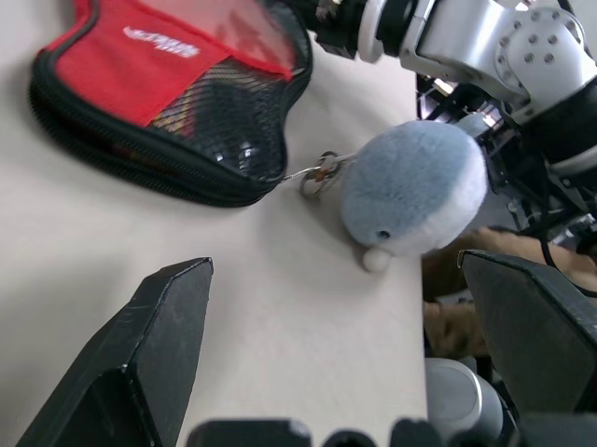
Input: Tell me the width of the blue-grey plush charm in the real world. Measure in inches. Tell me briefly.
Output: Somewhere near 3.0 inches.
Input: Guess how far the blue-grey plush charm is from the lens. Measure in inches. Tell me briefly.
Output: 7.1 inches.
